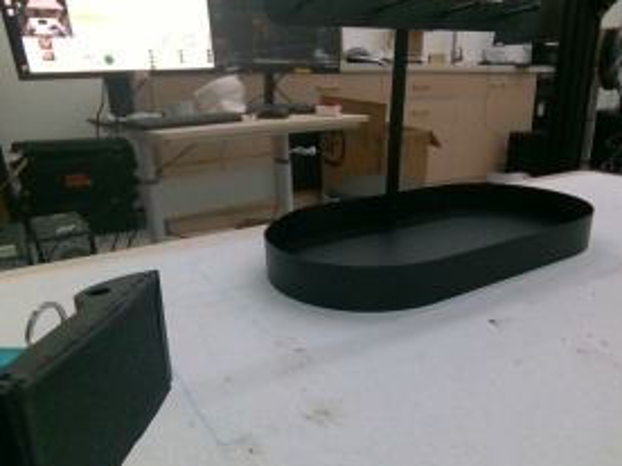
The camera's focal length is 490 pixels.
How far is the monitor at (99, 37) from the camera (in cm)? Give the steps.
Actual span ≈ 57.9 cm
Edge pixels: (7, 37), (210, 37)
Span in pixels = 210 − 7 = 203 px
Distance = focal length × actual span / span in pixels = 490 × 57.9 / 203 = 139.8 cm
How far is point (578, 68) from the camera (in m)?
1.780
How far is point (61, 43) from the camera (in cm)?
138.4
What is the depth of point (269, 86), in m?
1.977
